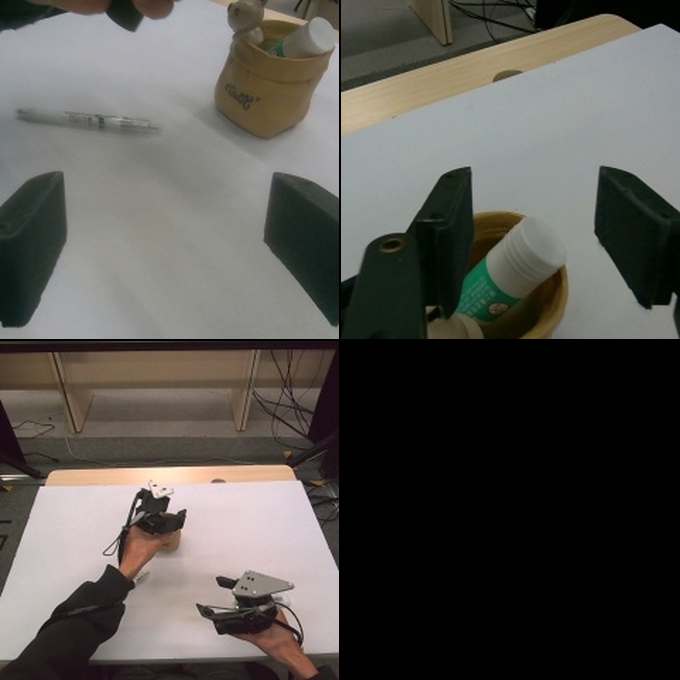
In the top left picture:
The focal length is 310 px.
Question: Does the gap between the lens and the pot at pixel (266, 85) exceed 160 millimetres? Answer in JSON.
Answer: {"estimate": true}

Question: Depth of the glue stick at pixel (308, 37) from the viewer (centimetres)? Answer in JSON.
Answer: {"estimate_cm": 22.9}

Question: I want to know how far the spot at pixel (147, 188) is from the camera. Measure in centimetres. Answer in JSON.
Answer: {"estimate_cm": 24.0}

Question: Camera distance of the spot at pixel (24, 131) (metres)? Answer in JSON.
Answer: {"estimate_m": 0.280}

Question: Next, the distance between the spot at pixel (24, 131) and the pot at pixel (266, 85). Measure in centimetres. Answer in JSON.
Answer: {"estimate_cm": 21.8}

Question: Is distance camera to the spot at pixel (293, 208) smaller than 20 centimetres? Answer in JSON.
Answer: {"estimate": true}

